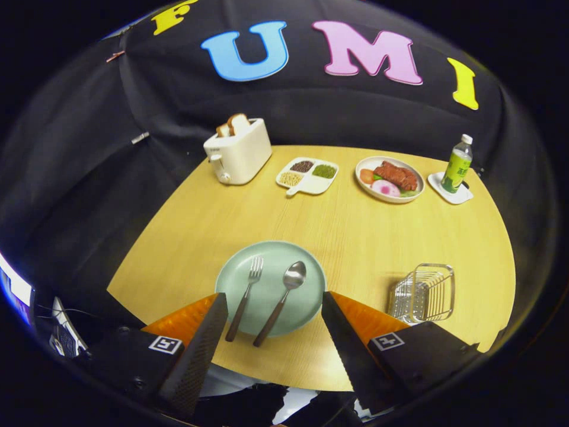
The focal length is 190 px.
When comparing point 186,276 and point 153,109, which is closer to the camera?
point 186,276

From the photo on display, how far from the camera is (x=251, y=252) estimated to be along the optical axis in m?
0.375

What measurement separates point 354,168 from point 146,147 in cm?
95.8

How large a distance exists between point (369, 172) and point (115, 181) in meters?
1.033

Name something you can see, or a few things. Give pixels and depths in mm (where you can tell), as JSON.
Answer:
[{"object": "worktop", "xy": [354, 237], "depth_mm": 384}, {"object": "green plate", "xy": [271, 266], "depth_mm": 356}, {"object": "fork", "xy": [245, 296], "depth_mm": 308}, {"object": "wire holder", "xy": [423, 293]}]

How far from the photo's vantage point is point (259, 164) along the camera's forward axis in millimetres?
611

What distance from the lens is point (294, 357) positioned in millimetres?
226

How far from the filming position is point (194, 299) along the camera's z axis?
1.054ft

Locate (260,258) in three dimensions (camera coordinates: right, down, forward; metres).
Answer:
(-0.047, 0.102, 0.370)

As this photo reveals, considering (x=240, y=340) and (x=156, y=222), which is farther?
(x=156, y=222)

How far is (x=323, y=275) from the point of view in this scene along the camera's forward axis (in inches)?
12.28

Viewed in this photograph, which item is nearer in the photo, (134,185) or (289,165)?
(289,165)

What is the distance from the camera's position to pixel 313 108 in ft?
1.947

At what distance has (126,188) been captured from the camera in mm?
701

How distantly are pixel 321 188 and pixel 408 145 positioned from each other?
1.507 feet

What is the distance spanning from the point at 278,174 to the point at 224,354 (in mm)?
534

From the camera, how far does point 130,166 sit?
27.29 inches

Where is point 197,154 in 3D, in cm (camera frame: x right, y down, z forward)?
(-44.2, -35.4, 88.9)
